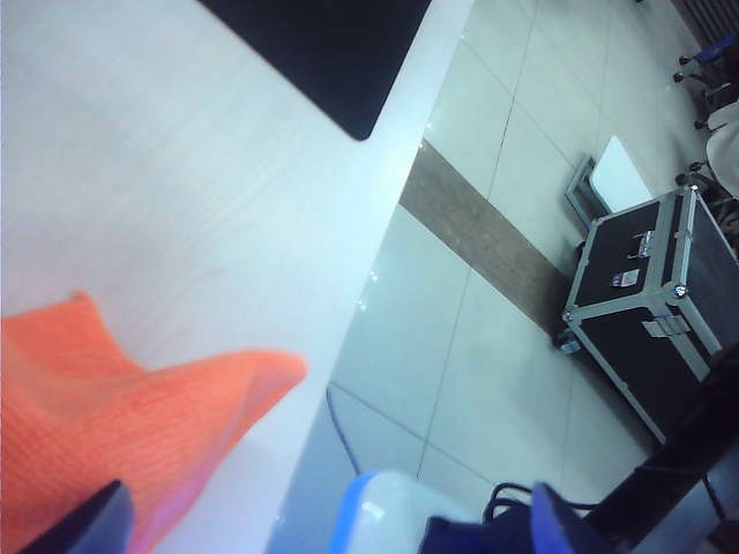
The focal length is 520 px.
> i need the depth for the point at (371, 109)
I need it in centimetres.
46 cm
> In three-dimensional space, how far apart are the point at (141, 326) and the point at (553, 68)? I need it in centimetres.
262 cm
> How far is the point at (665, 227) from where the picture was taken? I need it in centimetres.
179 cm
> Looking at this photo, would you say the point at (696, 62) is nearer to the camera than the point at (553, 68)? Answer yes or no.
no
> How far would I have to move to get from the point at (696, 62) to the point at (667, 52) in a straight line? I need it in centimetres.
27 cm
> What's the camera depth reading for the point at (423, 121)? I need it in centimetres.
51 cm
